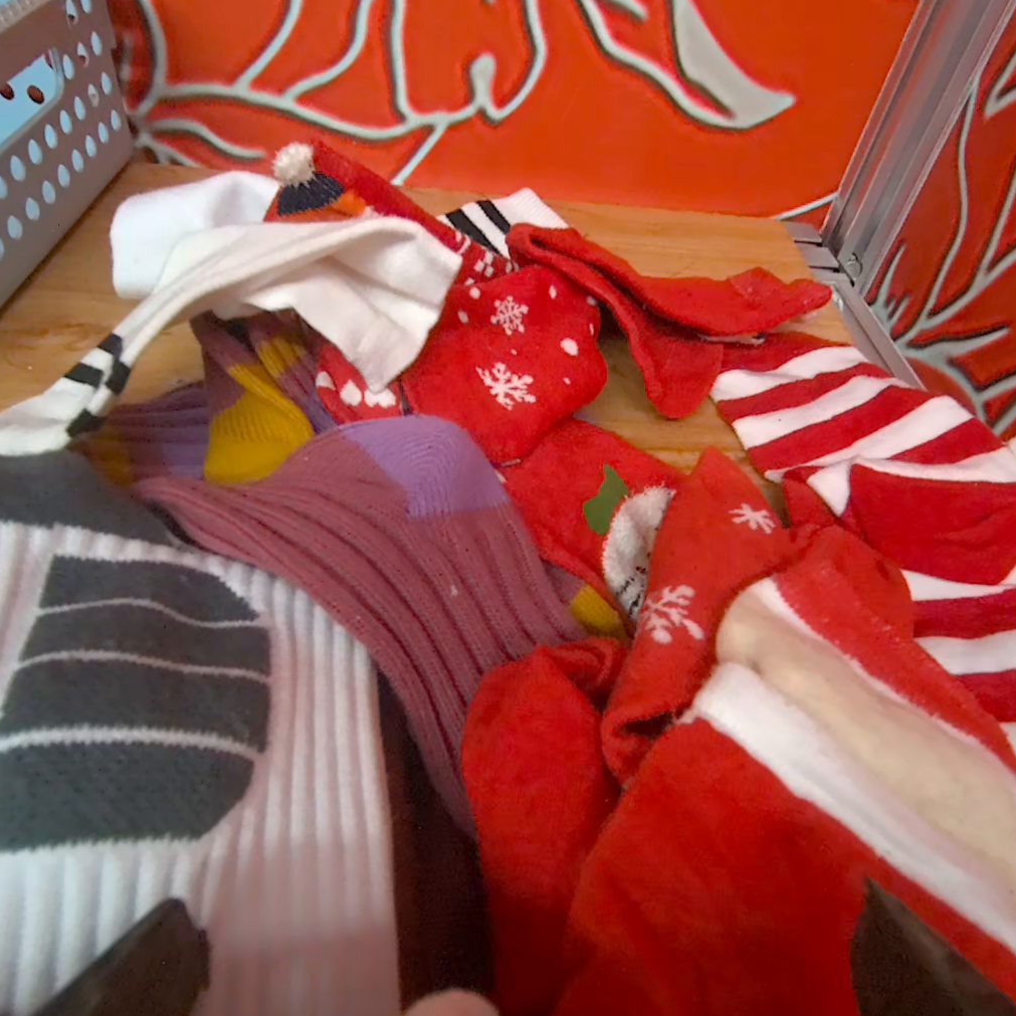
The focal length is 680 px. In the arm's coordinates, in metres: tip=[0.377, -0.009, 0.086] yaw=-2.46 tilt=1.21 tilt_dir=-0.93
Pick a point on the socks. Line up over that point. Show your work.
Socks: at (502, 380)
Spot straight below the gripper: (510, 982)
Error right in the picture ≈ -0.007 m
Error up in the picture ≈ 0.168 m
Picture right, in the arm's axes = (cos(yaw), sin(yaw)) = (cos(-2.46), sin(-2.46)) = (-0.777, -0.630)
Picture up, in the arm's axes = (-sin(yaw), cos(yaw)) = (0.630, -0.777)
Move = error right · picture right + error up · picture up = -0.007 · (-0.777, -0.630) + 0.168 · (0.630, -0.777) = (0.111, -0.126) m
New position = tip + move = (0.377, -0.009) + (0.111, -0.126) = (0.488, -0.135) m
Distance to move = √(0.111² + (-0.126)²) = 0.168 m
Lined up before moving (within 0.02 m)? 0.168 ≥ 0.02, so no
